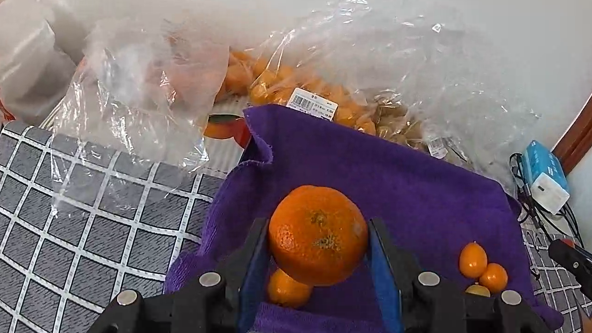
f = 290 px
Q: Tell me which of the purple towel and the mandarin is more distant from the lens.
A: the purple towel
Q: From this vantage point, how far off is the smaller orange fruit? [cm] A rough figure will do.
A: 17 cm
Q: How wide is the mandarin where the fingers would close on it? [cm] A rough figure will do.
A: 4 cm
